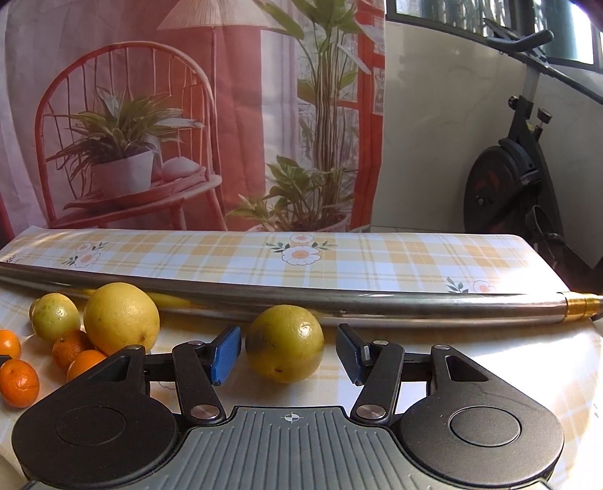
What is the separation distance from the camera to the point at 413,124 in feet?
3.287

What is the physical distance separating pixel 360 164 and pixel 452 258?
574 millimetres

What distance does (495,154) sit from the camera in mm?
781

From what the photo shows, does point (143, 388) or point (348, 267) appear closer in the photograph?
point (143, 388)

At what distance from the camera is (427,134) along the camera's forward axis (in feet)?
3.322

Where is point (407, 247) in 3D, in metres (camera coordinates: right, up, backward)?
(0.133, 0.018, -0.295)

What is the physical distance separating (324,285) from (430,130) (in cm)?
112.0

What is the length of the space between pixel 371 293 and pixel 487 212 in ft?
3.217

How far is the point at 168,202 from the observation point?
0.579m

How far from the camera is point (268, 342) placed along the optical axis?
0.489ft

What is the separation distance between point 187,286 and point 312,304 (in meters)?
0.093

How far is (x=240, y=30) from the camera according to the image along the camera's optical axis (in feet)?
1.449

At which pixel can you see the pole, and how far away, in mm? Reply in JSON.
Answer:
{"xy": [339, 302], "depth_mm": 188}

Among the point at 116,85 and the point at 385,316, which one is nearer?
the point at 385,316

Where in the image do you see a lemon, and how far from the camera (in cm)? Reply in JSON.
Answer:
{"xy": [285, 343], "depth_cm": 14.7}

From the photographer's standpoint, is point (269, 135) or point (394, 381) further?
point (269, 135)

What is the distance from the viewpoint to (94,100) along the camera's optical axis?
1.264ft

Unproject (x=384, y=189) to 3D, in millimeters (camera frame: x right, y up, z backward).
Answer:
(423, 326, -1172)

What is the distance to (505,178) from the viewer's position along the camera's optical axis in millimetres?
732
